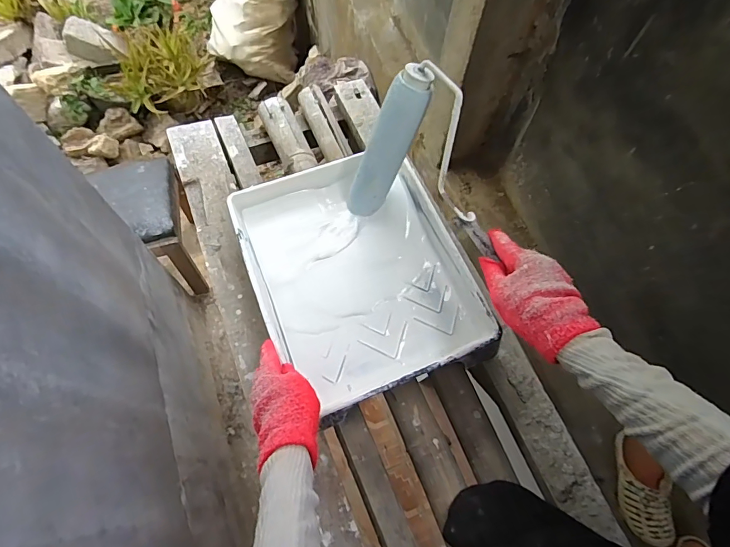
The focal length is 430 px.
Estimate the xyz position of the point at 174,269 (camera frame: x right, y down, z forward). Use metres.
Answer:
(-0.689, -0.015, 1.535)

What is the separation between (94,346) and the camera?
793 mm

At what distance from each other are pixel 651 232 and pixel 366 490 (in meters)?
0.712

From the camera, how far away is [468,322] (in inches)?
23.20

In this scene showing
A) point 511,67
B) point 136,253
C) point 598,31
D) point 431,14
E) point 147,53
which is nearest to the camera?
point 598,31

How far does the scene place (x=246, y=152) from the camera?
76.8 centimetres

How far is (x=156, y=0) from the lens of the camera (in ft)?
7.149

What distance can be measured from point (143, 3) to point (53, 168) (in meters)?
1.757

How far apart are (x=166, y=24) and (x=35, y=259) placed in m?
2.101

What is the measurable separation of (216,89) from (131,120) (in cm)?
48.1

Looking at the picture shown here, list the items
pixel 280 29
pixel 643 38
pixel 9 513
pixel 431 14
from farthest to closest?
pixel 280 29 → pixel 431 14 → pixel 643 38 → pixel 9 513

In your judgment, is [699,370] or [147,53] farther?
[147,53]

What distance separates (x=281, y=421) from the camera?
0.424m

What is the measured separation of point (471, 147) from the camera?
125.0 centimetres

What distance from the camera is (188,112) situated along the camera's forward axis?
2.303m

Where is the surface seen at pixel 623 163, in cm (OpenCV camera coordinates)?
(51.5, -21.9, 84.8)

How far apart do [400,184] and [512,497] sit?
467mm

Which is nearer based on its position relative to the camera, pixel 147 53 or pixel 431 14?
pixel 431 14

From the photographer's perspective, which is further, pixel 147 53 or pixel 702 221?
pixel 147 53

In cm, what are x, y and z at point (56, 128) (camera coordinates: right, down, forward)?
(-153.4, -71.9, 211.5)

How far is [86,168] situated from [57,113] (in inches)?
11.96

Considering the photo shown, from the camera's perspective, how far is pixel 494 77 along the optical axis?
1.070m

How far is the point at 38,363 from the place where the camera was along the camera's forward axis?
0.605 meters
